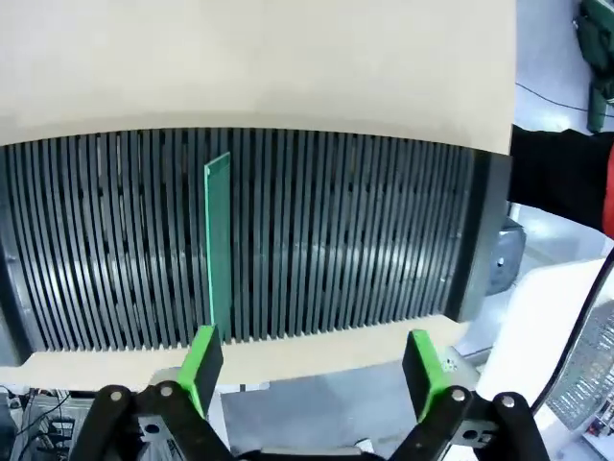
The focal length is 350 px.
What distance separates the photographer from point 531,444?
0.066 metres

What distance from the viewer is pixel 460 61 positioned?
0.928 feet

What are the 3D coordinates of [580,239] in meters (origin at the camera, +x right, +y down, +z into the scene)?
(1.948, -0.001, 1.883)

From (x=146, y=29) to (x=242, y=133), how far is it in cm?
11.3

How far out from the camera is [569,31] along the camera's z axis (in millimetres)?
1316

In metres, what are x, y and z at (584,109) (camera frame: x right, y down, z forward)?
(1.761, -0.820, 1.540)

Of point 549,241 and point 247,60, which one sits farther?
point 549,241

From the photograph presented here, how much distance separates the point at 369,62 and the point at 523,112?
1610mm

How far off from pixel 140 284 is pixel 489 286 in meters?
1.174

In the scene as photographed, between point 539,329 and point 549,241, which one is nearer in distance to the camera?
point 539,329

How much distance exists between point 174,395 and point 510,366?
610 millimetres

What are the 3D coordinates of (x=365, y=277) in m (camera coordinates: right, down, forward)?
(0.052, 0.033, 0.300)

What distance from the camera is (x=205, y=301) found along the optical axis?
264 mm

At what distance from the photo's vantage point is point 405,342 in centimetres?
37.9

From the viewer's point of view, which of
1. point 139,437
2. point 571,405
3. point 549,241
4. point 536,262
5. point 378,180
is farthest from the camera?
point 549,241

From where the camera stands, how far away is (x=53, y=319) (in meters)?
0.228

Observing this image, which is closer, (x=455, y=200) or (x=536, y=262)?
(x=455, y=200)

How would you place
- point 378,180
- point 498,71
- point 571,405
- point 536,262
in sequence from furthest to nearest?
point 536,262
point 571,405
point 498,71
point 378,180

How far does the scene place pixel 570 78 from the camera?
4.673 ft

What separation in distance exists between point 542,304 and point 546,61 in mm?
1619

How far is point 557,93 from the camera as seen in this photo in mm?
1427

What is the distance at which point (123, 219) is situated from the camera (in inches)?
8.87

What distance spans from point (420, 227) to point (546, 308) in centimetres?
39.2
